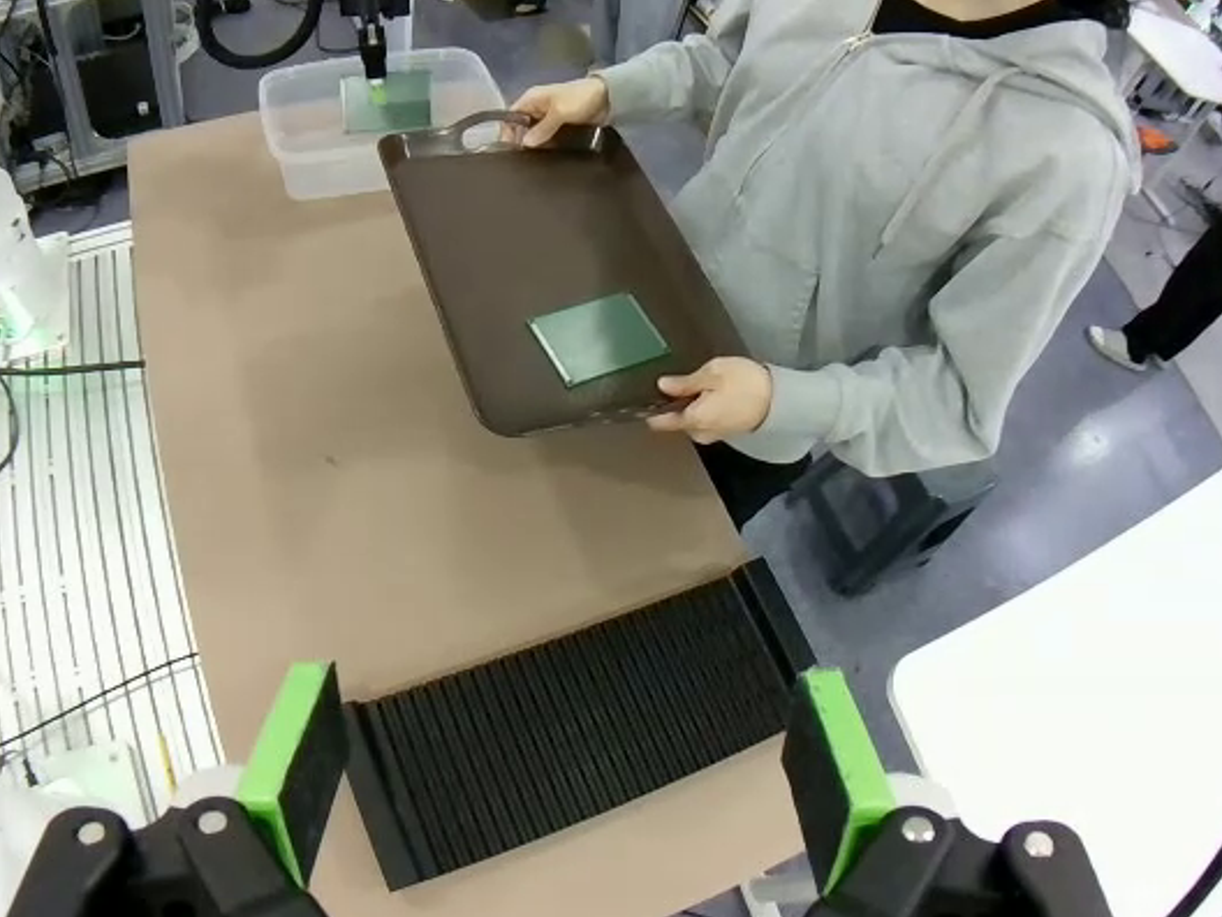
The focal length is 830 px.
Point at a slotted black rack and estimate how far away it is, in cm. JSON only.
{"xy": [477, 760], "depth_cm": 73.9}
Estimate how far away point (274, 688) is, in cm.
75.5
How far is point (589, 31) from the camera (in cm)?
282.1
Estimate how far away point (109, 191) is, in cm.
210.8
